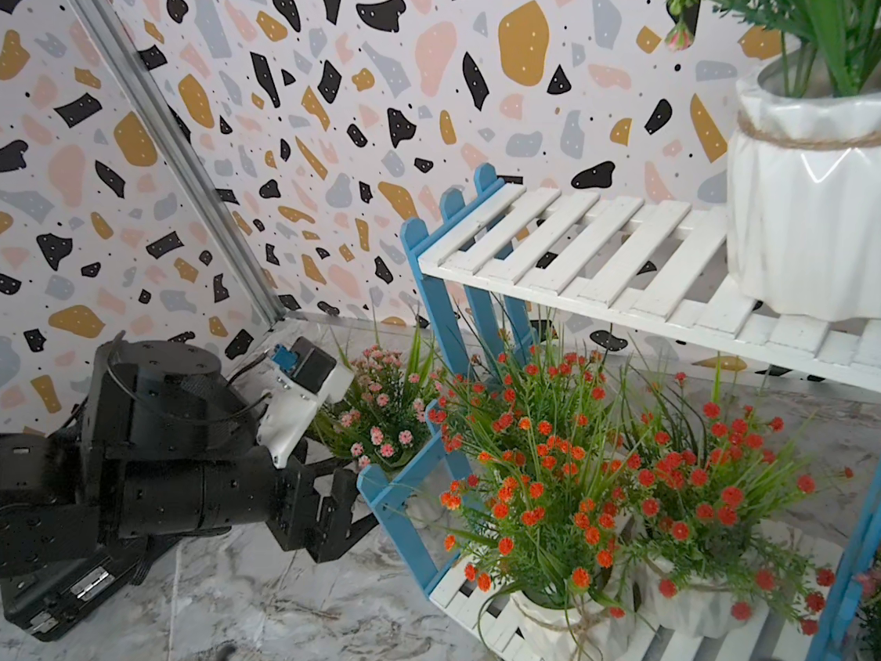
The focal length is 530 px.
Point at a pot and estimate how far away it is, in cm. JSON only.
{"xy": [857, 175], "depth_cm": 18.2}
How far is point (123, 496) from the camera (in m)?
0.33
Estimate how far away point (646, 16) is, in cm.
44.0
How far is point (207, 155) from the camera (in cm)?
78.1
